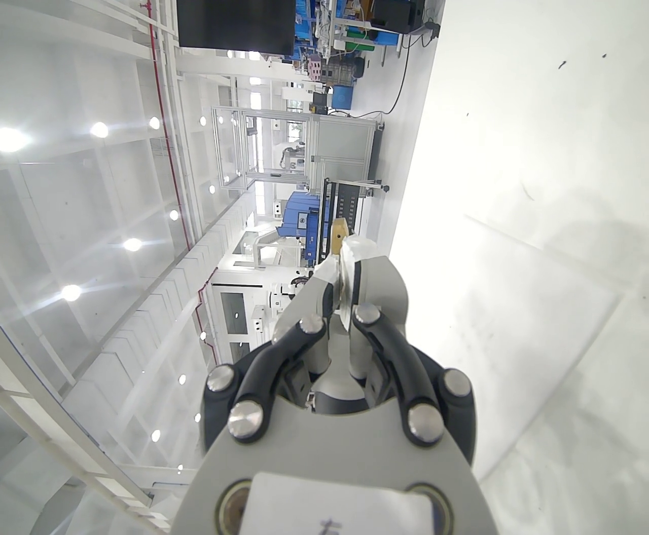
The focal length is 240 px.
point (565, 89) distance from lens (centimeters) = 20.0
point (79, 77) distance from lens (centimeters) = 245.6
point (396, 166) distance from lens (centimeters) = 244.8
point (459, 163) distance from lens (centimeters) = 34.8
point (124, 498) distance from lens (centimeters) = 294.7
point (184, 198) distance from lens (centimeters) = 430.7
